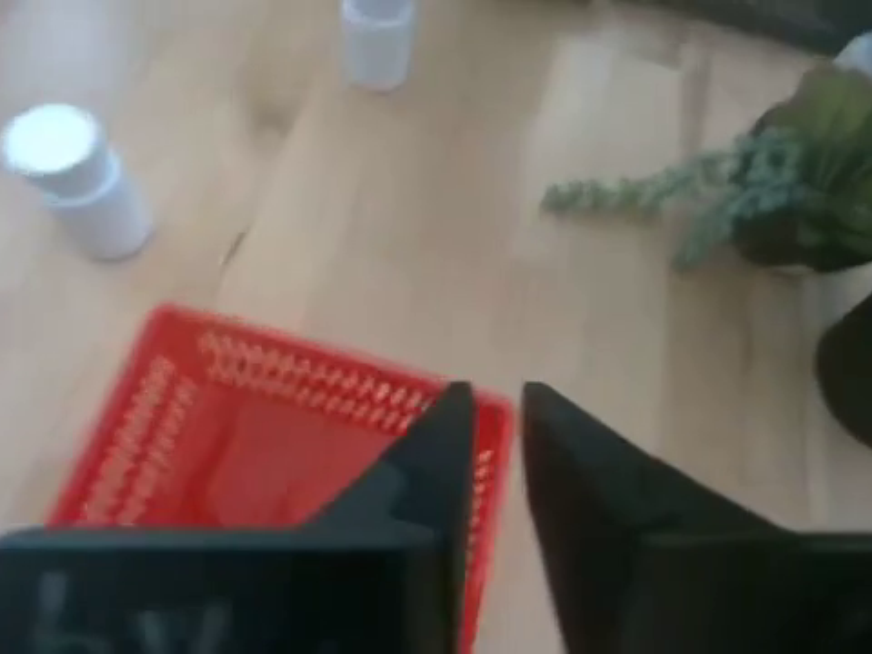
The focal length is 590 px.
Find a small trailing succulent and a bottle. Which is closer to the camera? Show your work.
Small trailing succulent: pixel (825, 193), depth: about 28.3 cm
Bottle: pixel (55, 148), depth: about 24.2 cm
Comparison: 24.2 < 28.3
Closer: bottle
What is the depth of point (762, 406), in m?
0.32
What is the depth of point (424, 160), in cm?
35.4
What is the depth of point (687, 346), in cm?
32.8
